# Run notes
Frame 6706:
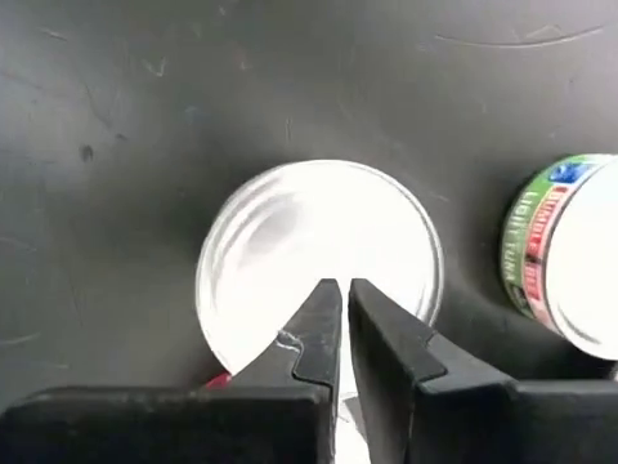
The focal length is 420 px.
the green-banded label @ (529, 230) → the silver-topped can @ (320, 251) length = 3 inches.
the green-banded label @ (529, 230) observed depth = 7 inches.
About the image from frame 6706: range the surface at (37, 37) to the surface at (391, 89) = 5 inches.
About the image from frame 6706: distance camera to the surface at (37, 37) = 6 inches.
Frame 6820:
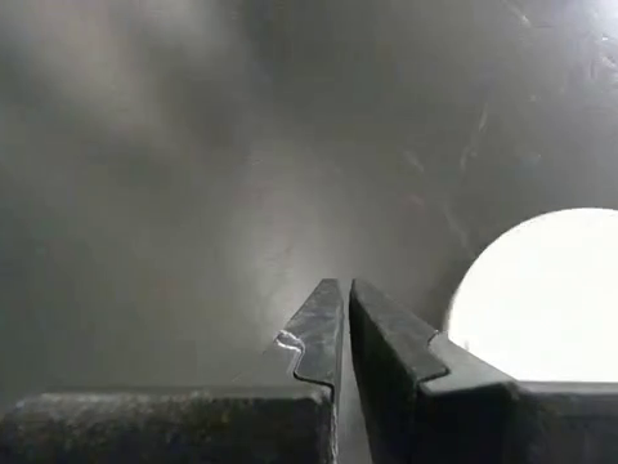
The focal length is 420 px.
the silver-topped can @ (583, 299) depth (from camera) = 5 inches.
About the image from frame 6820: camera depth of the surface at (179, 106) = 8 inches.
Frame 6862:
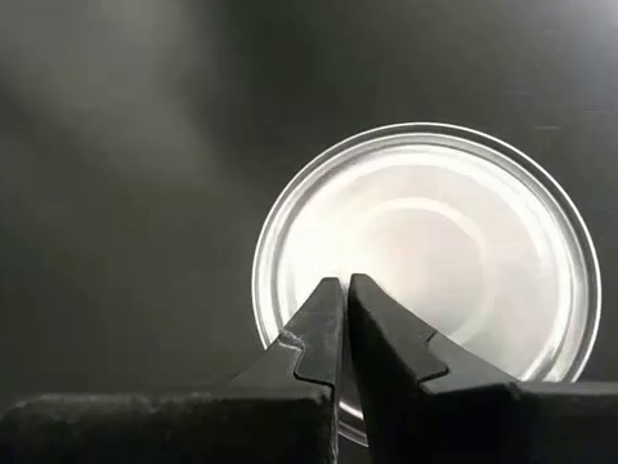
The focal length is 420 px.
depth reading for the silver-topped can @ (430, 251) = 5 inches.
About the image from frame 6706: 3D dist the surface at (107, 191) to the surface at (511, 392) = 6 inches.
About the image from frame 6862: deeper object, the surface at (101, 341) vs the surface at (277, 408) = The surface at (101, 341).
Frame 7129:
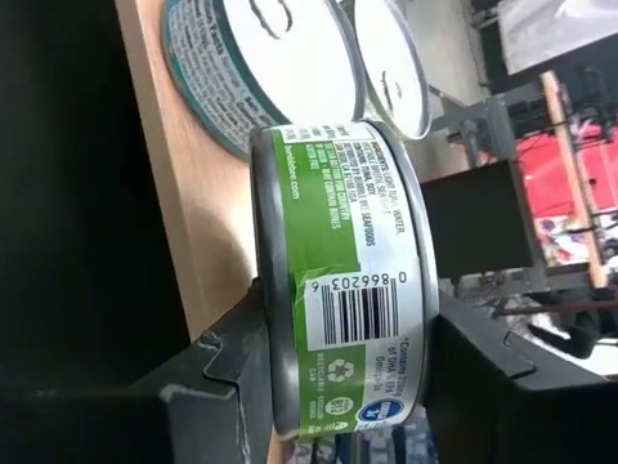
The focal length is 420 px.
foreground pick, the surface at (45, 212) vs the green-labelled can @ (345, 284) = The green-labelled can @ (345, 284).
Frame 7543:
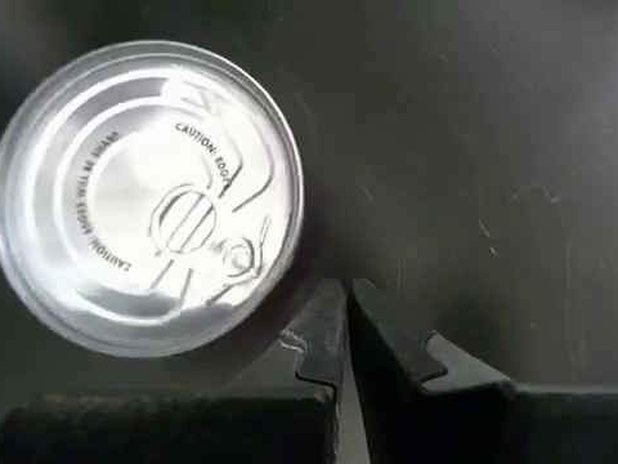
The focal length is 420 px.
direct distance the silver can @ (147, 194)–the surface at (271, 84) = 2 inches.
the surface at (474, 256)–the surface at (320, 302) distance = 3 inches.
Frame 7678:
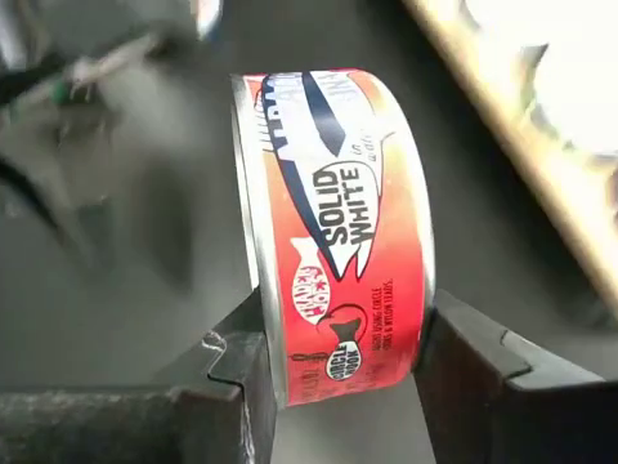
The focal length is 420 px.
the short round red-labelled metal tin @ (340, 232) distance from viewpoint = 3 inches.
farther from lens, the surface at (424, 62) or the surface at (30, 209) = The surface at (424, 62).
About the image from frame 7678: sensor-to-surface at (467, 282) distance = 12 inches.
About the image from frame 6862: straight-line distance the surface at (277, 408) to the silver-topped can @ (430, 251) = 4 inches.
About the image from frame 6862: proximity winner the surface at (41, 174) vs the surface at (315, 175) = The surface at (315, 175).
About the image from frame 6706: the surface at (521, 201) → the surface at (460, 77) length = 2 inches.
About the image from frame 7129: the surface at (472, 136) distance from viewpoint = 111 inches.
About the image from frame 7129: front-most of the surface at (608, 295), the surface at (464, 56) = The surface at (608, 295).
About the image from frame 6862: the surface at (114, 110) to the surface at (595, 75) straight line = 7 inches.
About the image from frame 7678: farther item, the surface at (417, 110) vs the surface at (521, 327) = The surface at (417, 110).
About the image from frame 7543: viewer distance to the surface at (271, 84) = 6 inches.
